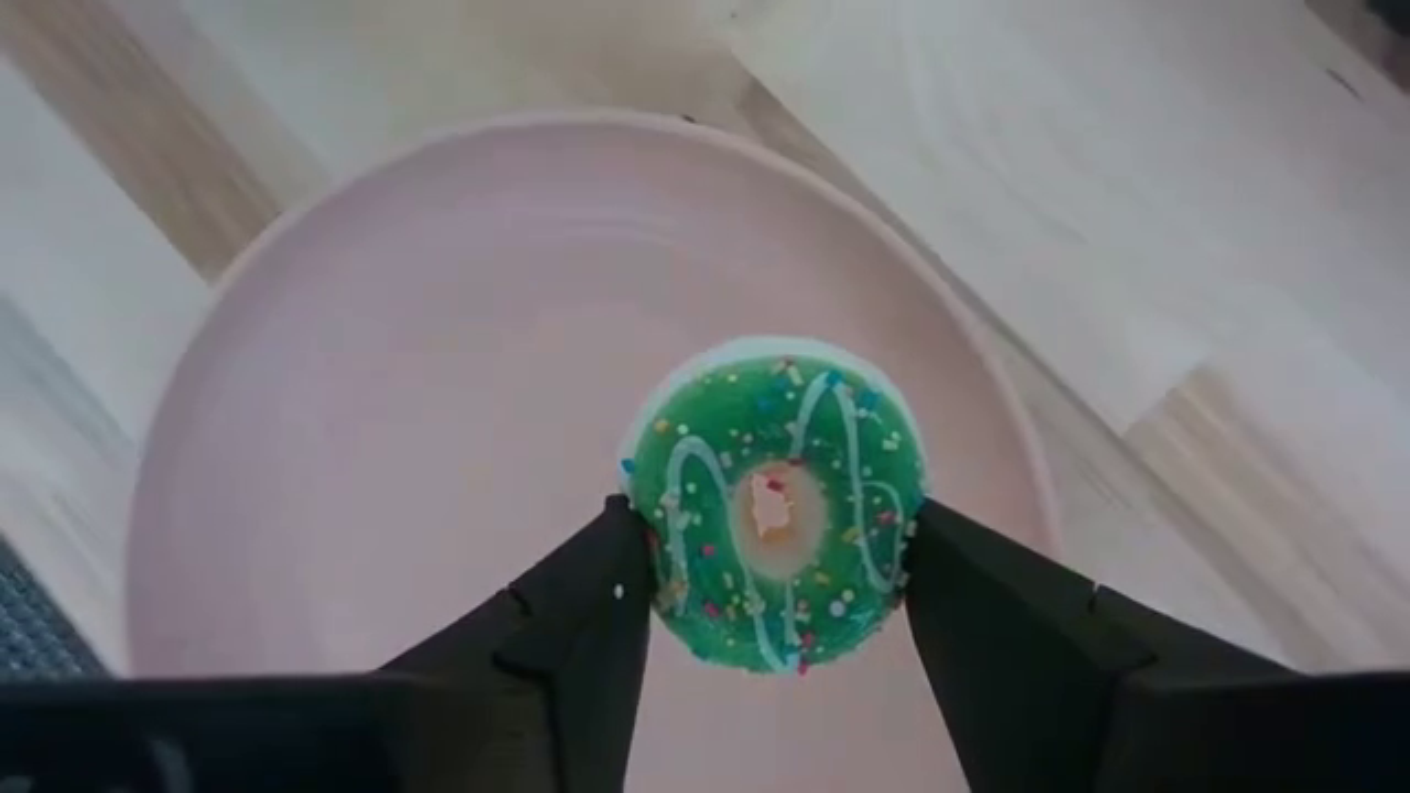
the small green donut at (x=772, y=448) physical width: 39mm
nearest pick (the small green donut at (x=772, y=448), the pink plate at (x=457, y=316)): the small green donut
